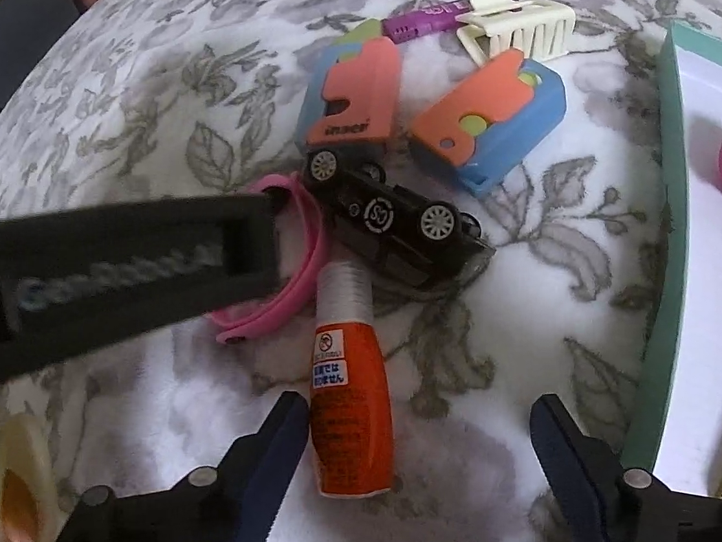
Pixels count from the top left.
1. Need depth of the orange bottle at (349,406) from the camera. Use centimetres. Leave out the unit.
11.0
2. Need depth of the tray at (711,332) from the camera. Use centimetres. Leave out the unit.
11.8
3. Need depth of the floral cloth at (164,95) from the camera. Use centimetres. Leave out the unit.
20.2
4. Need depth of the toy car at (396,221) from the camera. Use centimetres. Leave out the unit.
11.5
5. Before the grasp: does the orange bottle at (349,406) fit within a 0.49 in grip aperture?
nope
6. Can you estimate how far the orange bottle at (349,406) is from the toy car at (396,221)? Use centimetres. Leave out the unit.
5.5
